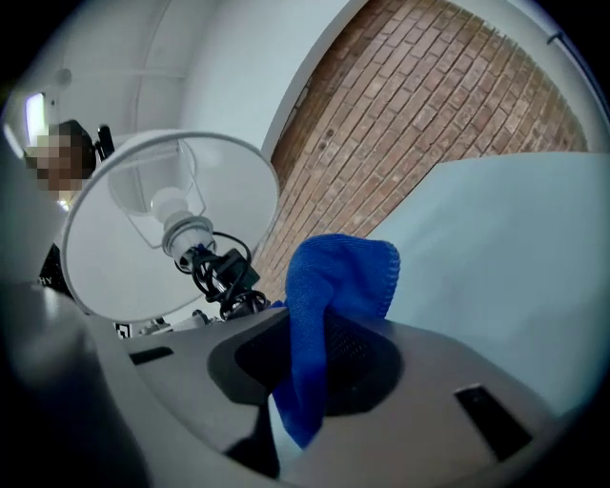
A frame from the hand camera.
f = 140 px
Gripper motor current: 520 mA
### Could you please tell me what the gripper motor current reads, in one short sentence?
The gripper motor current reads 520 mA.

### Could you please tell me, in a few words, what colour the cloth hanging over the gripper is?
Bright blue

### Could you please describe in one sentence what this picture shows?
A fisheye view shows a cloth draped over a grey and black gripper, with a lampshade and bulb, black cables, a brick wall and a person with a blurred face in the background.

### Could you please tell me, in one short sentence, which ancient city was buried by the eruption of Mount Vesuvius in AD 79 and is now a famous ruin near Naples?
The city was Pompeii.

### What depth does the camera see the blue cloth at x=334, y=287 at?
10.1 cm

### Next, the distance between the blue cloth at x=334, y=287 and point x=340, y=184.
65.1 cm

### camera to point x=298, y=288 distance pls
9.7 cm

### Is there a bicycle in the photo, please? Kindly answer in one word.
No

